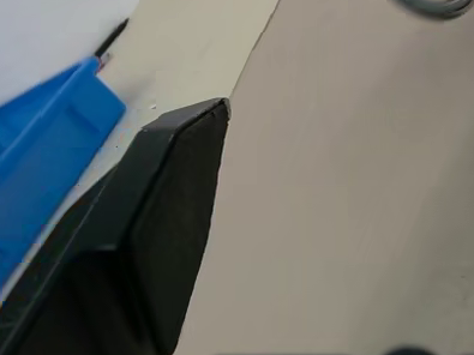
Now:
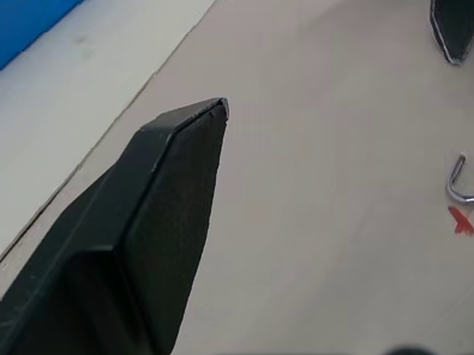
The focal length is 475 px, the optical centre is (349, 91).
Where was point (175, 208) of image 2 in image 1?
on the gripper
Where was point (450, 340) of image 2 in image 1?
out of view
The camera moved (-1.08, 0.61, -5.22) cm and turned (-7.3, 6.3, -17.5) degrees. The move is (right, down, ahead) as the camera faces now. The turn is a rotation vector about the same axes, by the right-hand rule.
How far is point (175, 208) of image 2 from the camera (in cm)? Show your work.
Match in image 1: it moves with the camera, so can't triangulate
Depth ~ 7.3 cm
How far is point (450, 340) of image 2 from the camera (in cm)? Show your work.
Match in image 1: out of view, so can't triangulate
Depth ~ 16.1 cm
